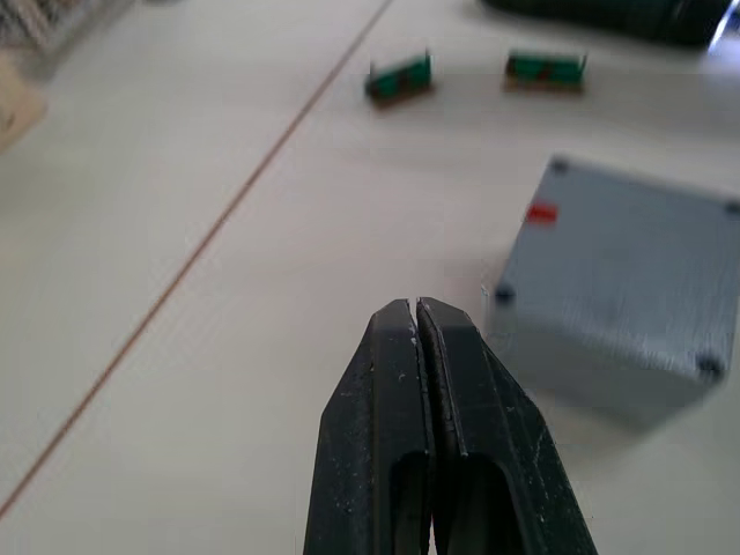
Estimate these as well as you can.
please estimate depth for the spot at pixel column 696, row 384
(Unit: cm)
14 centimetres.
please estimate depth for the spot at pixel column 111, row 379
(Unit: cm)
21 centimetres.
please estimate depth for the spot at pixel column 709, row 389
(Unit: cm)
13 centimetres.
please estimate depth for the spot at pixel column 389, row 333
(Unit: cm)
8 centimetres.
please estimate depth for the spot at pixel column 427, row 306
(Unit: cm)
9 centimetres.
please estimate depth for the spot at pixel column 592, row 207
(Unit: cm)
17 centimetres.
